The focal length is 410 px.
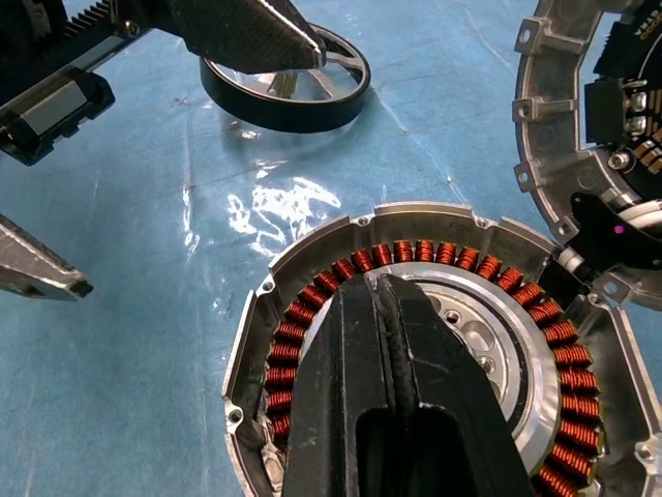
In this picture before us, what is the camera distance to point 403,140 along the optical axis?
200mm

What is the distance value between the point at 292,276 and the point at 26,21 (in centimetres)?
9.9

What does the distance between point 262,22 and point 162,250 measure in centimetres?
10.9

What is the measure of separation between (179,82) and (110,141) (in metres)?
0.06

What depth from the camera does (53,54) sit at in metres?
0.12

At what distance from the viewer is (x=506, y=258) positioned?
0.12 meters

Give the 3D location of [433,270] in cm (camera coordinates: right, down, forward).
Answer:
(3.1, 0.6, 11.7)

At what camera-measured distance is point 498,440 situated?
0.06m

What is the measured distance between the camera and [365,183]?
18.5cm

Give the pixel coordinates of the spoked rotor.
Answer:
(287, 80)

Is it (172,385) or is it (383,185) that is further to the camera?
(383,185)

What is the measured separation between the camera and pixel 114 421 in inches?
5.21

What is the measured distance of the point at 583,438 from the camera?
94mm

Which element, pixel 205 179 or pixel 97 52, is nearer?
pixel 97 52

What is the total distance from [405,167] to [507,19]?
0.485 feet

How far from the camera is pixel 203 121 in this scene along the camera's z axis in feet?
0.74

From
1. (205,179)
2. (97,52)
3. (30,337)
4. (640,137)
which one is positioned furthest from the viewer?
(205,179)

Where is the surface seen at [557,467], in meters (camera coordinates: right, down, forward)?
(0.054, 0.050, 0.093)
